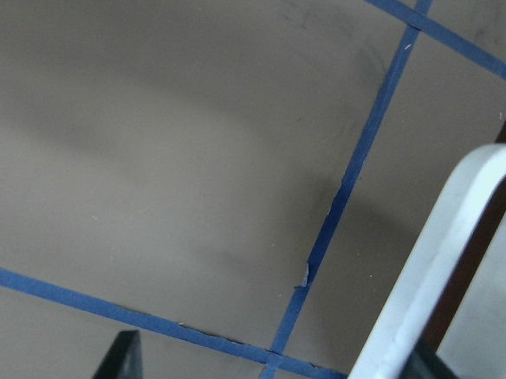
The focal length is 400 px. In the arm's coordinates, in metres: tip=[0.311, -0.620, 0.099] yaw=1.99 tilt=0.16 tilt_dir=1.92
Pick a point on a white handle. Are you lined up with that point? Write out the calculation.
White handle: pixel (436, 267)
Spot straight below the gripper: (225, 265)
Offset right in the picture ≈ 0.054 m
Offset up in the picture ≈ 0.034 m
Picture right, in the arm's axes = (cos(yaw), sin(yaw)) = (cos(1.99), sin(1.99)) = (-0.407, 0.913)
Picture up, in the arm's axes = (-sin(yaw), cos(yaw)) = (-0.913, -0.407)
Move = offset right × picture right + offset up × picture up = 0.054 × (-0.407, 0.913) + 0.034 × (-0.913, -0.407) = (-0.053, 0.035) m
Target = tip + move = (0.311, -0.620) + (-0.053, 0.035) = (0.258, -0.585) m
Distance to move = √((-0.053)² + 0.035²) = 0.064 m
Lined up (within 0.02 m)? 0.064 ≥ 0.02, so no
